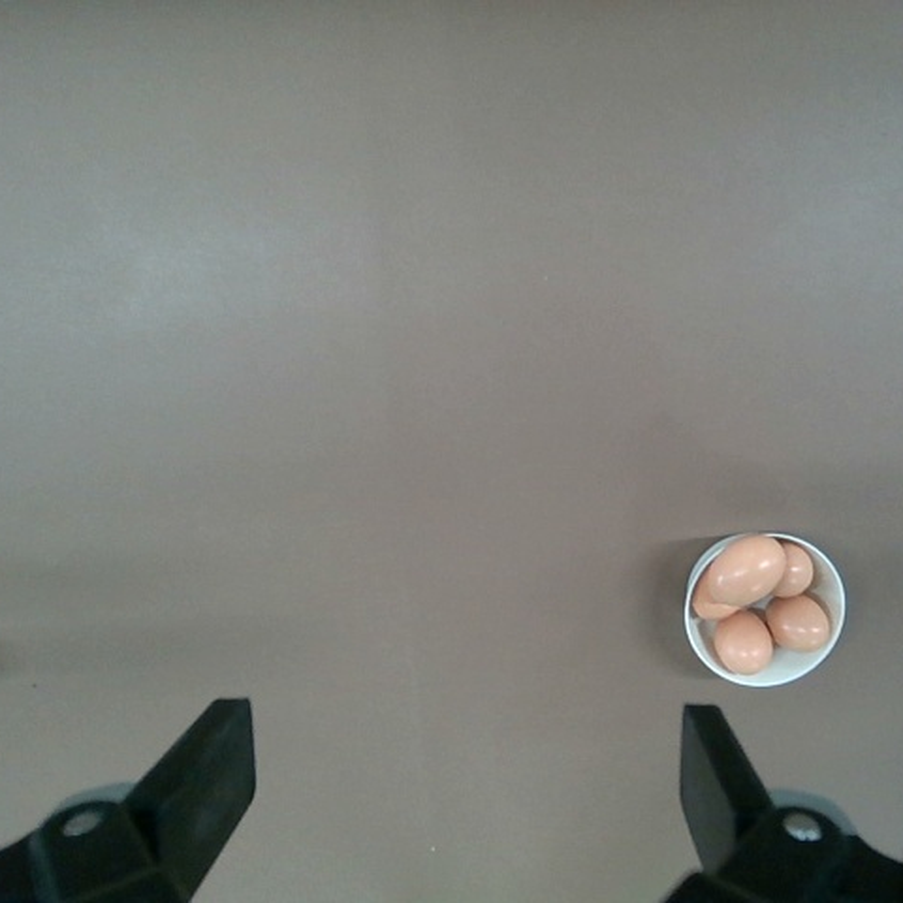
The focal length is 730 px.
Q: If the hand keeps moving straight where it points, how far until the fingertips are level with the egg located at x=800, y=625? Round it.
A: 36 centimeters.
Q: Which way to the egg located at x=800, y=625 from the tool tip, left or right?
A: Right.
